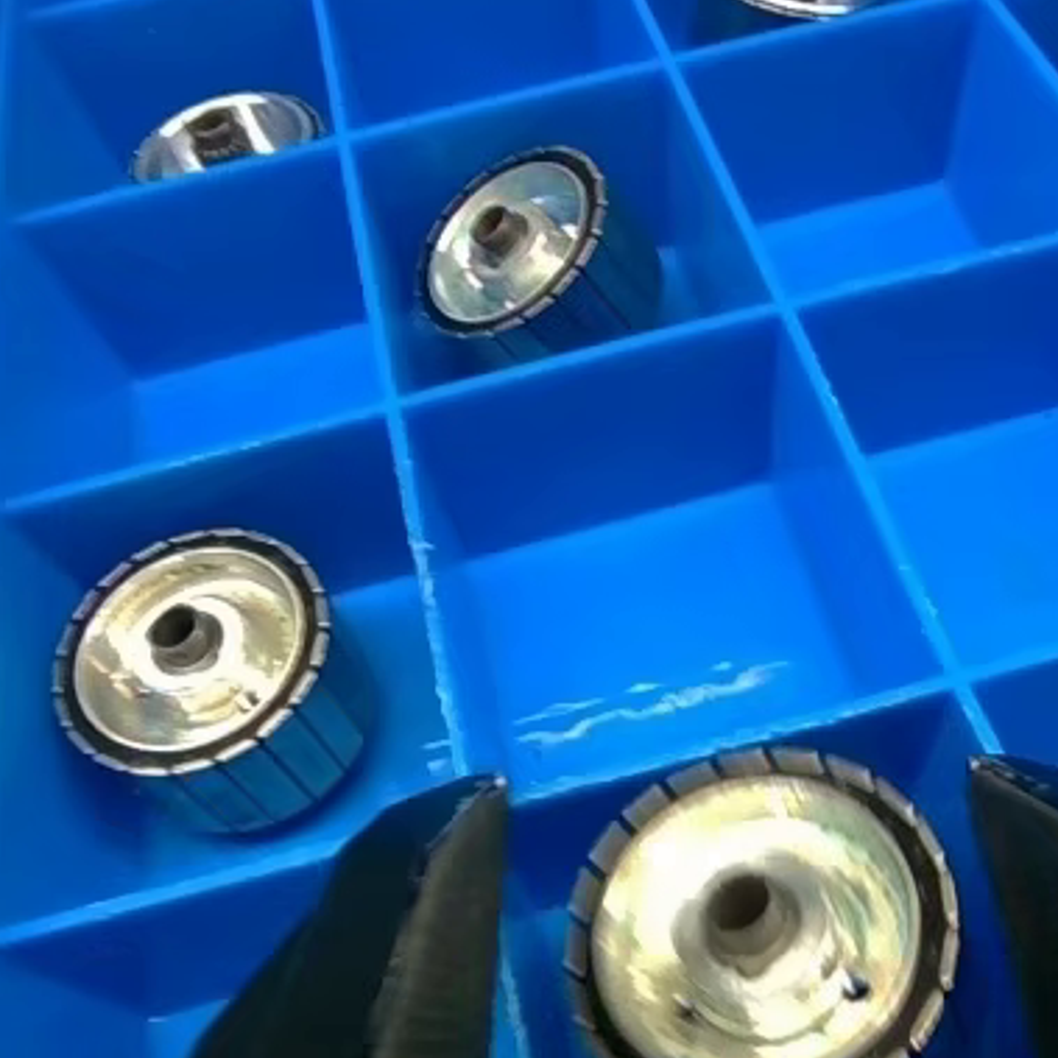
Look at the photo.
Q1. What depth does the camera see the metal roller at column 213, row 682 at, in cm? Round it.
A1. 13 centimetres.

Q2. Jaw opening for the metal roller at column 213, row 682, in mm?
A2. 38 millimetres.

